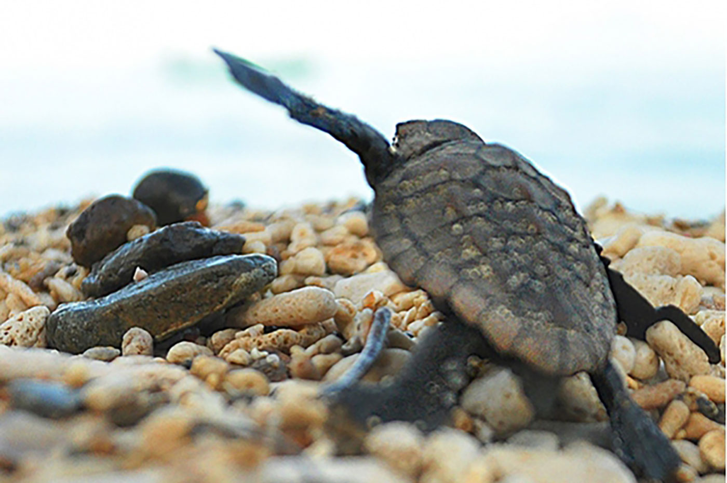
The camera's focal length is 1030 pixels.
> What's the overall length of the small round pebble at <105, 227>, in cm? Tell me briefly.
My estimate is 1.8 cm.
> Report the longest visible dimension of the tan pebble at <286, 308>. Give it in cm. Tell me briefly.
It measures roughly 1.8 cm.
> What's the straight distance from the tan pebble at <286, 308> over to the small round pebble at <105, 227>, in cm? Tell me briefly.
approx 6.2 cm
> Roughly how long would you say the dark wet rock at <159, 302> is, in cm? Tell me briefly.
Roughly 3.9 cm.
